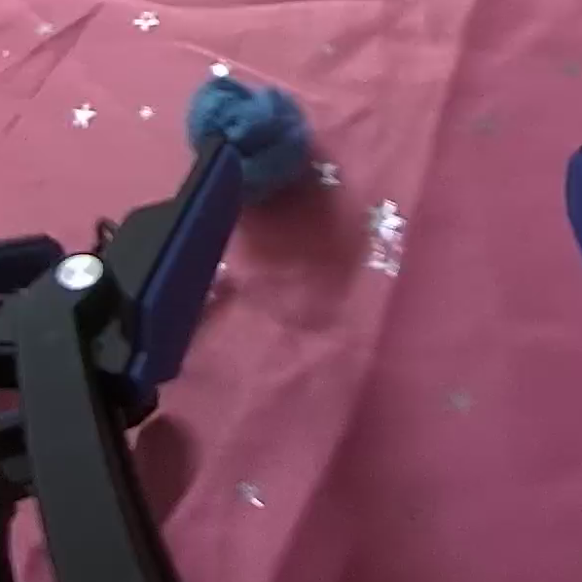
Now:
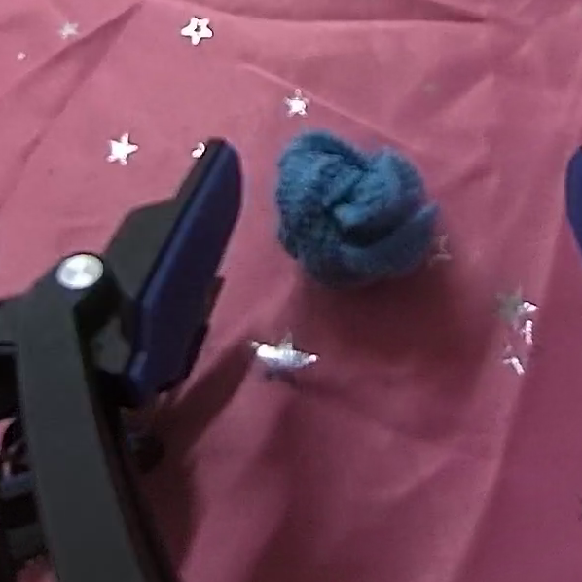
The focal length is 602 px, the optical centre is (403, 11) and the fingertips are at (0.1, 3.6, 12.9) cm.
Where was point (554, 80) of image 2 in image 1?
[431, 38]
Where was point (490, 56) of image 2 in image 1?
[379, 23]
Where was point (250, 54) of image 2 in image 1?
[188, 35]
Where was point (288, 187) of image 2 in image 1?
[193, 114]
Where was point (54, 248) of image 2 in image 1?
[30, 199]
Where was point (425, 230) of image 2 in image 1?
[299, 149]
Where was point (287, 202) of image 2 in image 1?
[192, 126]
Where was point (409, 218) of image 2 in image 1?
[282, 137]
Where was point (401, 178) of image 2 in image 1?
[276, 104]
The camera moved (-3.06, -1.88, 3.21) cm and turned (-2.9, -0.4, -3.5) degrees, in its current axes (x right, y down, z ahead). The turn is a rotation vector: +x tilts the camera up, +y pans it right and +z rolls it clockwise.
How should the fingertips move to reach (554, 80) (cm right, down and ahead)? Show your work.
In image 1: (431, 38)
Lens distortion: small
Without the rotation = (431, 38) rotated by (2.9, 0.4, 3.5) degrees = (434, 9)
Parallax in x = 434 - 554 = -120 px
Pixels from centre = 434 - 403 = 31 px
Depth = (focal length × move right - pixels from centre × move ahead) / parallax = (602 × (-3.06) - 31 × 3.21) / (-120) = (-1842.12 - 99.51) / (-120) = -1941.63 / (-120) = 16.2 cm
Right of the camera = (x - centre x) × depth / focal length = (554 - 403) × 16.2 / 602 = 4.1 cm
Down from the camera = (y - centre y) × depth / focal length = (80 - 11) × 16.2 / 602 = 1.9 cm
Offset = (right, down, depth) - fingertips = (4.1, 1.9, 16.2) - (0.1, 3.6, 12.9) = (4.0, -1.7, 3.3) cm
Between the fingers? no
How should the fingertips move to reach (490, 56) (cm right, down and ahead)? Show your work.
In image 1: (379, 23)
Lens distortion: small
Without the rotation = (379, 23) rotated by (2.9, 0.4, 3.5) degrees = (383, -9)
Parallax in x = 383 - 490 = -107 px
Pixels from centre = 383 - 403 = -20 px
Depth = (focal length × move right - pixels from centre × move ahead) / parallax = (602 × (-3.06) - (-20) × 3.21) / (-107) = (-1842.12 - (-64.2)) / (-107) = -1777.92 / (-107) = 16.6 cm
Right of the camera = (x - centre x) × depth / focal length = (490 - 403) × 16.6 / 602 = 2.4 cm
Down from the camera = (y - centre y) × depth / focal length = (56 - 11) × 16.6 / 602 = 1.2 cm
Offset = (right, down, depth) - fingertips = (2.4, 1.2, 16.6) - (0.1, 3.6, 12.9) = (2.3, -2.4, 3.7) cm
Between the fingers? no
